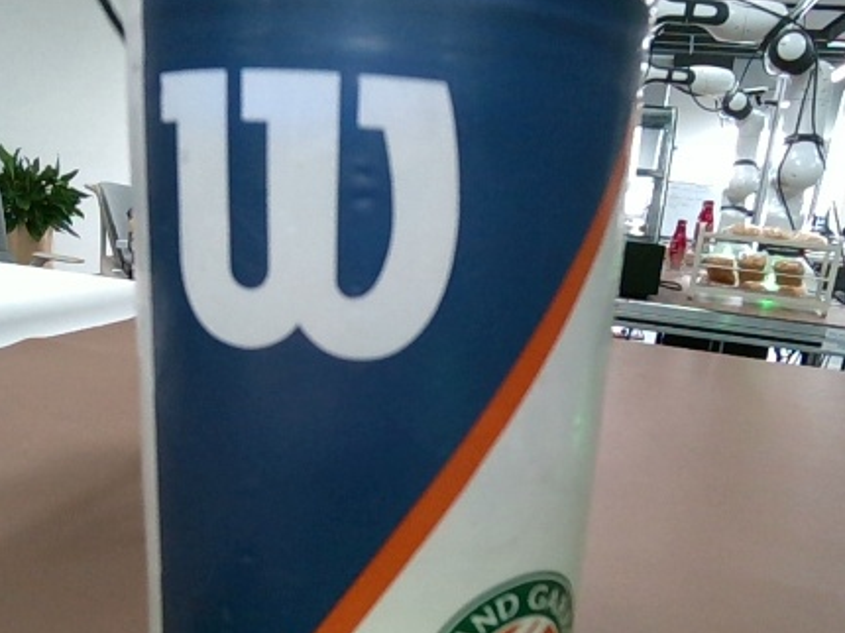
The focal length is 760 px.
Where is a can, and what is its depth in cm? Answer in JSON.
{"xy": [382, 113], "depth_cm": 7.0}
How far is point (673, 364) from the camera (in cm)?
98.6
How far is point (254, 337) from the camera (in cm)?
7.8
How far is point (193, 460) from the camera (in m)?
0.085
